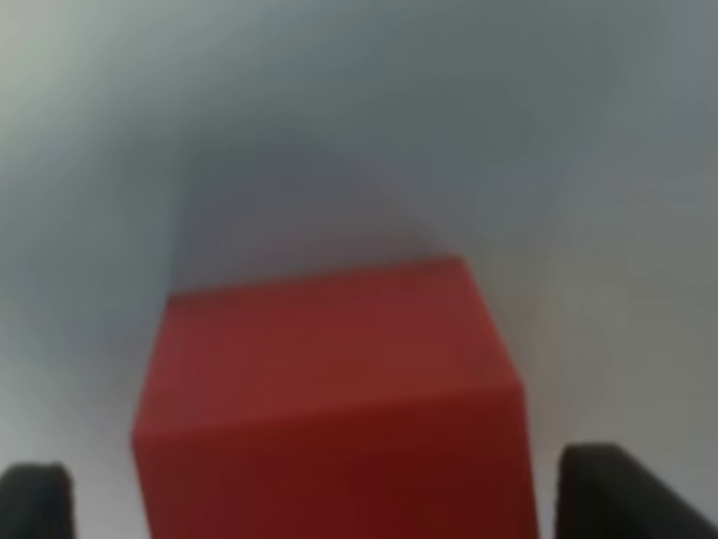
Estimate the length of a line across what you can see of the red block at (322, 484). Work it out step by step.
Real size ~ 4.0 cm
Edges: (146, 504), (528, 462)
Apparent size = sqrt((528 - 146)**2 + (504 - 462)**2) = 384 px
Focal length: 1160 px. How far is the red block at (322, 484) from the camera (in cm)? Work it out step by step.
Depth = focal length * real size / apparent size = 1160 * 4.0 / 384 = 12.1 cm
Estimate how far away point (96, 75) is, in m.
0.153
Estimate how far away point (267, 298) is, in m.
0.157
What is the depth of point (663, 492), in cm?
11.8
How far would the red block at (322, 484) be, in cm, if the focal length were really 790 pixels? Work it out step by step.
Depth = focal length * real size / apparent size = 790 * 4.0 / 384 = 8.2 cm
